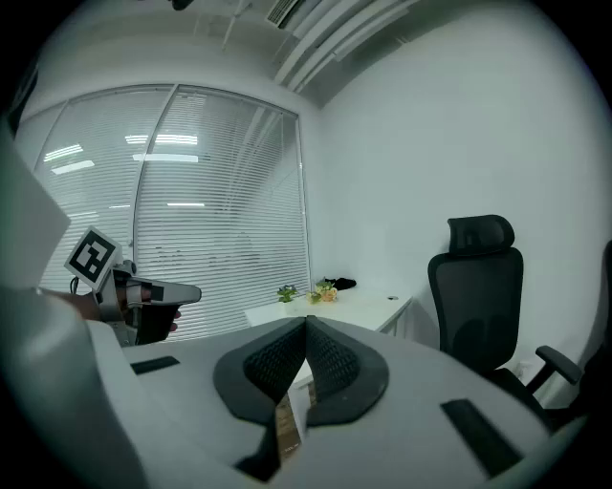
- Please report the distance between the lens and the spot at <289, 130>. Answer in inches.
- about 43.0 in
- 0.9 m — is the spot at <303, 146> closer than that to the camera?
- no
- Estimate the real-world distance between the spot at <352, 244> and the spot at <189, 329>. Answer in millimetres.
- about 1211 mm
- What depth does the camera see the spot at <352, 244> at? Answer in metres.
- about 1.107 m
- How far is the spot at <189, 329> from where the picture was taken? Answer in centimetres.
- about 59.4 cm
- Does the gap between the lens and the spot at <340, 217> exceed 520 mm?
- yes
